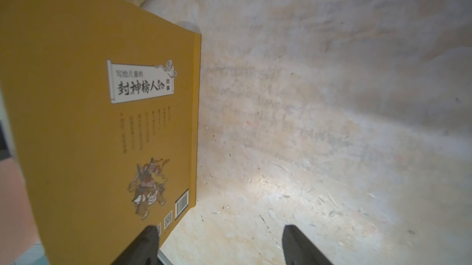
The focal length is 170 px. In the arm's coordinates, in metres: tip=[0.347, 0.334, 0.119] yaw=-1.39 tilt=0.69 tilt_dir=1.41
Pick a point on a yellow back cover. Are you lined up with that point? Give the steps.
Yellow back cover: pixel (95, 125)
Spot straight below the gripper: (285, 159)
Error right in the image: about -0.090 m
Error up in the image: about 0.043 m
Image right, in the arm's axes = (cos(yaw), sin(yaw)) = (cos(-1.39), sin(-1.39)) = (0.180, -0.984)
Image up, in the arm's axes = (-sin(yaw), cos(yaw)) = (0.984, 0.180)
Move = error right * image right + error up * image up = -0.090 * (0.180, -0.984) + 0.043 * (0.984, 0.180) = (0.026, 0.096) m
Goal = tip + move = (0.347, 0.334) + (0.026, 0.096) = (0.373, 0.430) m
Distance to move = sqrt(0.026^2 + 0.096^2) = 0.099 m
Lined up (within 0.02 m)? 0.099 >= 0.02, so no
